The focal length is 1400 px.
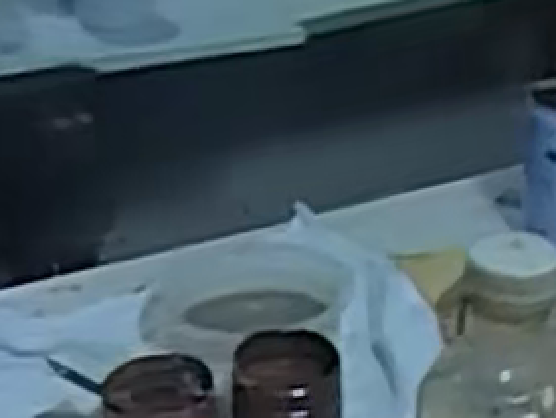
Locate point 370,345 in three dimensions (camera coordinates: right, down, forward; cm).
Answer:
(6.0, 8.9, 90.6)

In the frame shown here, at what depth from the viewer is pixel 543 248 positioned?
566 millimetres

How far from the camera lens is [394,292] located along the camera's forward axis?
90.0cm

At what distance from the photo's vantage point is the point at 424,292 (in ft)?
2.978

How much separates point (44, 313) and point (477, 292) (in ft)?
1.502

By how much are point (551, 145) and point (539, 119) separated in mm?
21

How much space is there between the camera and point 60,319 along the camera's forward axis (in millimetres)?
933

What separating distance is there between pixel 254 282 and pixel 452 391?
1.251ft

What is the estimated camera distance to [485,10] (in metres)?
1.730

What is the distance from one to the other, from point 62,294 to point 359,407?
0.231m

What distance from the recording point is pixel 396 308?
2.954ft

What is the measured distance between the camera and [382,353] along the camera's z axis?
0.914 meters

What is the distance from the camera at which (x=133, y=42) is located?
1.377 m

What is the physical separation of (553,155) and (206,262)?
25.4 cm

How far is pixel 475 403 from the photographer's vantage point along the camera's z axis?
59.4 cm

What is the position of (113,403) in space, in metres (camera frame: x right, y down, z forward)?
(-0.092, 0.109, 0.797)

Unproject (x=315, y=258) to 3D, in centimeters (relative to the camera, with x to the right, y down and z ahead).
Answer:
(2.6, 3.4, 96.3)
